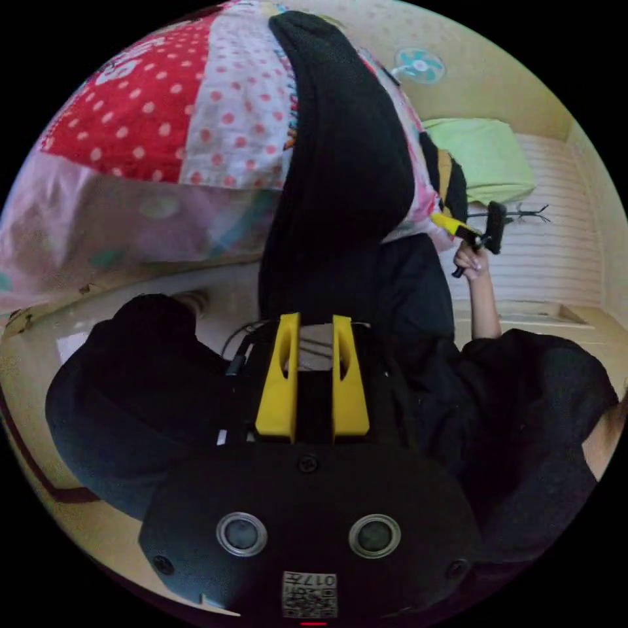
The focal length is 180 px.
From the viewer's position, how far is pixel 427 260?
355 millimetres

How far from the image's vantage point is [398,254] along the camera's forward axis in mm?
370

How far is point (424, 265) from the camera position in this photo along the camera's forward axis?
1.154ft
